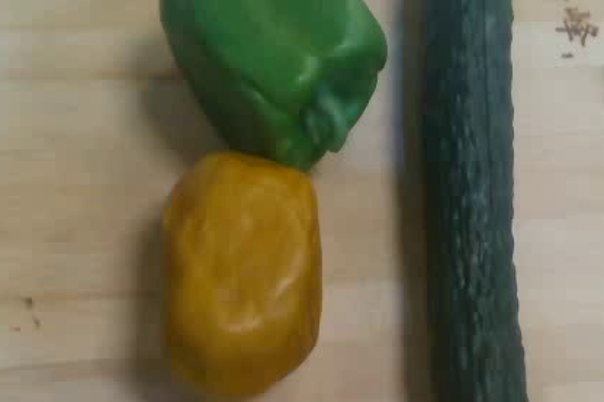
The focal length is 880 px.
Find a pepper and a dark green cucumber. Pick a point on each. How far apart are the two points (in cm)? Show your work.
Pepper: at (278, 45), depth ≈ 30.8 cm
Dark green cucumber: at (468, 132), depth ≈ 33.1 cm
Gap across the image ≈ 7.5 cm
Depth gap = 33.1 − 30.8 = 2.3 cm
Distance = √(gap across the image² + depth gap²) = √(7.5² + 2.3²) = 7.8 cm
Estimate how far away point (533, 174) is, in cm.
37.5
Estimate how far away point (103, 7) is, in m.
0.37
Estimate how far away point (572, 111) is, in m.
0.39
